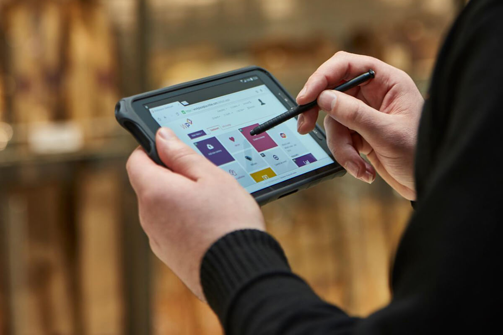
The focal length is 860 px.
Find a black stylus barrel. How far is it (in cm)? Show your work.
Location: (309, 105)
Endpoints: (250, 134), (374, 73)
Size in the image = sqrt((374 - 250)^2 + (134 - 73)^2) = 138 px
Actual size ≈ 13.3 cm
Depth = focal length * actual size / size in the image = 860 * 13.3 / 138 = 82.9 cm
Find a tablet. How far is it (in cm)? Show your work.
Location: (229, 128)
Endpoints: (125, 98), (342, 168)
Size in the image = sqrt((342 - 125)^2 + (168 - 98)^2) = 228 px
Actual size ≈ 21.9 cm
Depth = focal length * actual size / size in the image = 860 * 21.9 / 228 = 82.6 cm
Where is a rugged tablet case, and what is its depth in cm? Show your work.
Location: (149, 136)
Endpoints: (117, 104), (344, 172)
Size in the image = sqrt((344 - 117)^2 + (172 - 104)^2) = 237 px
Actual size ≈ 21.5 cm
Depth = focal length * actual size / size in the image = 860 * 21.5 / 237 = 78.0 cm
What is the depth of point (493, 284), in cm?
57.0
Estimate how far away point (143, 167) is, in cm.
71.2
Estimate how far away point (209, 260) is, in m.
0.656
